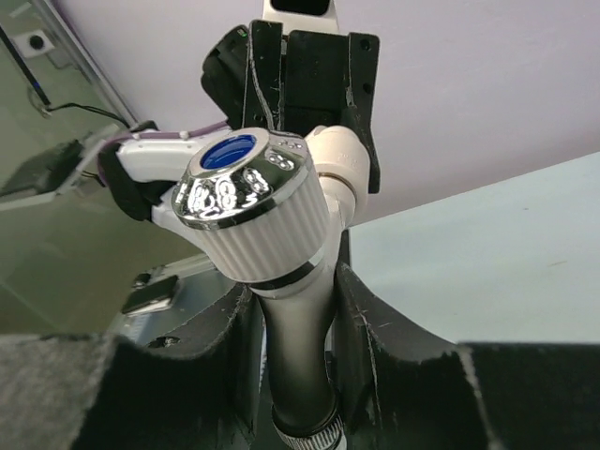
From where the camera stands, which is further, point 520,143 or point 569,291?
point 520,143

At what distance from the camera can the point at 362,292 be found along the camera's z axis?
108 mm

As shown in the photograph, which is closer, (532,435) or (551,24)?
(532,435)

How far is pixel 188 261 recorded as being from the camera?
39.32 inches

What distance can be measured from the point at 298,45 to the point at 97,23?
0.597 m

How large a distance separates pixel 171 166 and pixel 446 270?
0.451 m

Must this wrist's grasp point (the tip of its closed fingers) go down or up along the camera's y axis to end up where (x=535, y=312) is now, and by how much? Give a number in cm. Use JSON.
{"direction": "down", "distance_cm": 9.7}

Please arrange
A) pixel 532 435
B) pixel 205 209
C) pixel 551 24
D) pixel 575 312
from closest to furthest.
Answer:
pixel 532 435, pixel 205 209, pixel 575 312, pixel 551 24

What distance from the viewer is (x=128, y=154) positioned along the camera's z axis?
18.86 inches

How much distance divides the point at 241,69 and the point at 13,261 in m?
1.043

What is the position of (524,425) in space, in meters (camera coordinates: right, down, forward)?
(0.018, 0.016, 0.030)

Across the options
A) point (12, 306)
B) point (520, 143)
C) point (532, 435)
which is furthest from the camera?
point (12, 306)

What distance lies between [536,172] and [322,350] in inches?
29.26

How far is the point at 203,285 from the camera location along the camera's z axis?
87.3 cm

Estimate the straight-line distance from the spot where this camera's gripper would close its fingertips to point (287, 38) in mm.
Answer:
172

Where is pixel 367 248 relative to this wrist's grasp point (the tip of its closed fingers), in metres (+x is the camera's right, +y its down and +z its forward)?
(0.128, 0.026, 0.581)

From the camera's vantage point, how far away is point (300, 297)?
0.355 feet

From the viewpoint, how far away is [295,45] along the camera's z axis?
0.801ft

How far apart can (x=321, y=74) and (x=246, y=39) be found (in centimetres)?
10.8

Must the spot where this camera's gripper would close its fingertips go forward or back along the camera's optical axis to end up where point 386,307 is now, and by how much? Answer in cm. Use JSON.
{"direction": "back", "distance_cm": 5.4}

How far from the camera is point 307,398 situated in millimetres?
116

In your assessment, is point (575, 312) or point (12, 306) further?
point (12, 306)

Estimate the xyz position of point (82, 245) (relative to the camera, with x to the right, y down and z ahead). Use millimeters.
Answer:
(-651, 52, 1065)

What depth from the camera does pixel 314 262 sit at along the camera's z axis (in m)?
0.104

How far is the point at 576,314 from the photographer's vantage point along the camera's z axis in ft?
1.504

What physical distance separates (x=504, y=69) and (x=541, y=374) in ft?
2.518

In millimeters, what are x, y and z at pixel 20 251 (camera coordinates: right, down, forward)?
(-785, 67, 1001)
